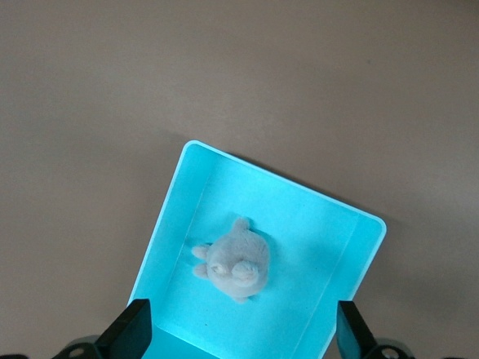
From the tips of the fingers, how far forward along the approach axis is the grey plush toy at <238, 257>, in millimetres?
Roughly 229 millimeters.
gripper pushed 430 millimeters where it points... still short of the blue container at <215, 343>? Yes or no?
no
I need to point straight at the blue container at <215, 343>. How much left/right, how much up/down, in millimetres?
The move is 66 millimeters left and 190 millimeters down.
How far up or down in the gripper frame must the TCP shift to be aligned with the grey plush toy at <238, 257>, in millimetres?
In the gripper's own frame, the vertical correction needed to align with the grey plush toy at <238, 257> is 30 millimeters down.
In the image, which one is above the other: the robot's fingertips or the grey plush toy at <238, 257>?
The grey plush toy at <238, 257> appears above the robot's fingertips in the image.
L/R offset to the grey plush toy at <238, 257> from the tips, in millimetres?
Just about 21 millimeters left.
